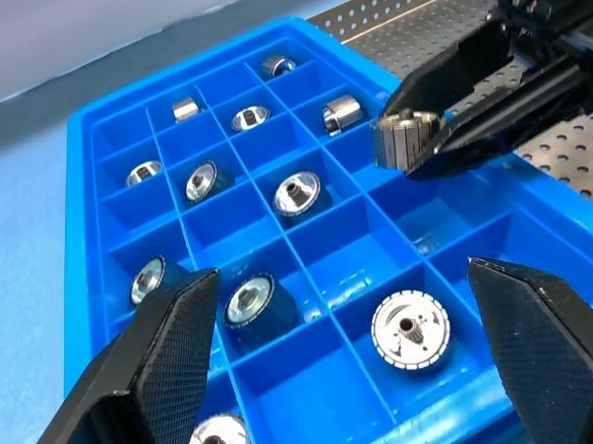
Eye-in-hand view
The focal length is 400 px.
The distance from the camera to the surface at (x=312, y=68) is 358 mm.
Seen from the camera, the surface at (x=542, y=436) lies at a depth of 73 mm.
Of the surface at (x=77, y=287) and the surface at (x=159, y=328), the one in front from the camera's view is the surface at (x=159, y=328).
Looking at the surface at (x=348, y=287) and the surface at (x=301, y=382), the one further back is the surface at (x=348, y=287).
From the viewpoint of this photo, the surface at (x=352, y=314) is 202 mm away.
